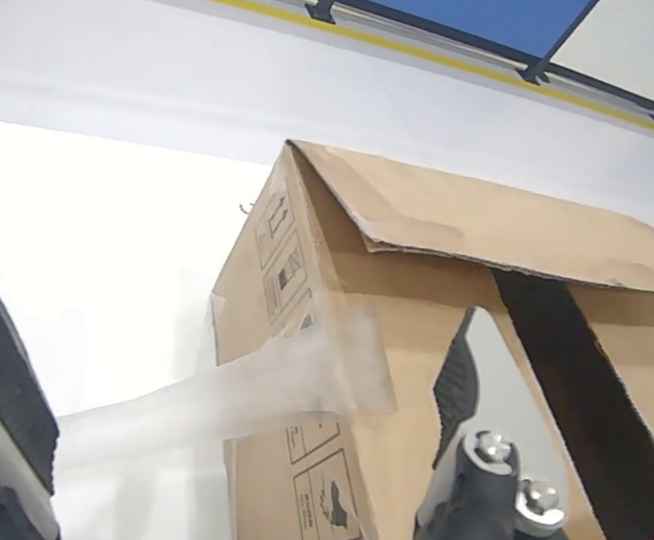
Along the optical axis, what's the offset from the point at x=37, y=17 to the point at x=498, y=147, in m? Answer in a sentence.
Taking the point at x=37, y=17 as the reference, the point at x=498, y=147 is farther away by 0.87 m.
Distance from camera: which is greater, the point at x=560, y=172 or the point at x=479, y=394? Answer in a sentence.
Measured from the camera, the farther of the point at x=560, y=172 and the point at x=479, y=394 is the point at x=560, y=172.
Roughly how far is the point at x=37, y=17 from the point at x=498, y=147 in the actual scene, in m? Answer in a sentence.
From the point at x=37, y=17 to the point at x=498, y=147 it is 1.94 m.
How far is the point at x=641, y=112 from the point at x=523, y=84, in m? Answer in a sentence.
In the real scene, the point at x=641, y=112 and the point at x=523, y=84 are separated by 1.23 m, point to point.
How long would a straight line from the point at x=482, y=68 to the point at x=479, y=394 be, in m? Answer in a sentence.
The point at x=482, y=68 and the point at x=479, y=394 are 3.03 m apart.
camera to the point at x=641, y=112 distance pls
Use m. Answer in a sentence.
As far as I can tell, the point at x=641, y=112 is 3.60 m from the camera.
How far does the camera sit from the point at x=482, y=68, in m? Tell me briefly.
The depth of the point at x=482, y=68 is 2.80 m.
